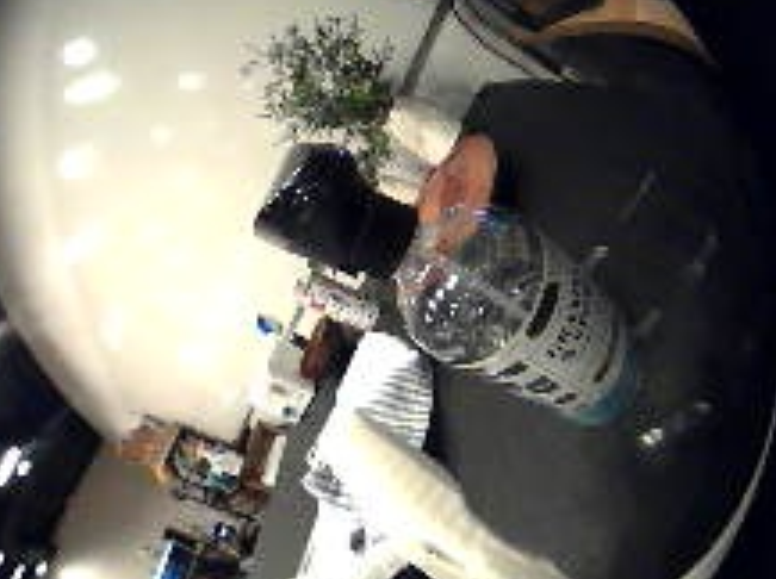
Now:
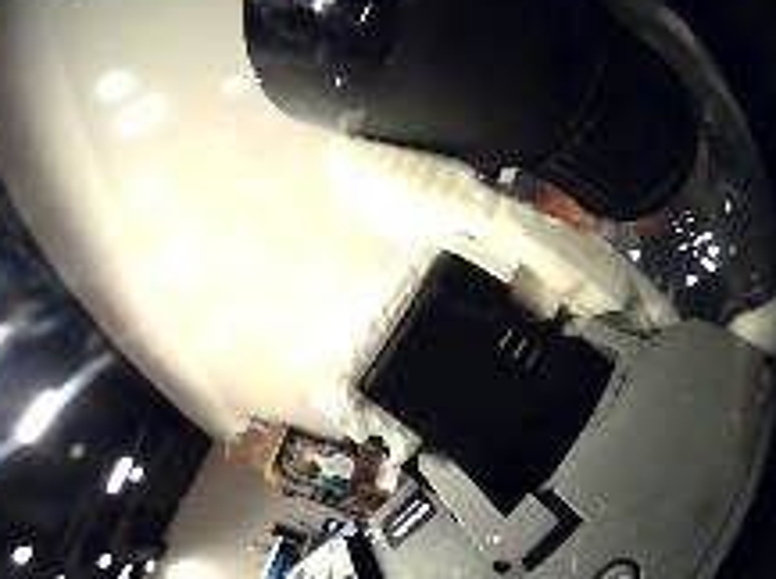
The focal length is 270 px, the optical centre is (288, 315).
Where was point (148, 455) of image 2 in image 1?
[35, 449]
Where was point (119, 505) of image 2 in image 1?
[7, 501]
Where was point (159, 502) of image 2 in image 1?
[45, 500]
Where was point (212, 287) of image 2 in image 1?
[123, 278]
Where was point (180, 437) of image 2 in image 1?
[67, 434]
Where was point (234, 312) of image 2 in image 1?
[140, 306]
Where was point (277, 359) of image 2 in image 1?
[176, 357]
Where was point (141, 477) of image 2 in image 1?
[28, 471]
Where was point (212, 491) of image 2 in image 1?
[101, 492]
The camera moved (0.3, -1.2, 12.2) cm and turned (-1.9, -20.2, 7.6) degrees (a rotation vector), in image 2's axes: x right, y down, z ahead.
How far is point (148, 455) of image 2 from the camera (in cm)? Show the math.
Same point in image 1: (35, 449)
Lens distortion: too large to triangulate
Estimated depth ~ 433.9 cm
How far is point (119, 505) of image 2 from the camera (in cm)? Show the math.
Same point in image 1: (7, 501)
Lens distortion: too large to triangulate
Estimated depth ~ 364.6 cm
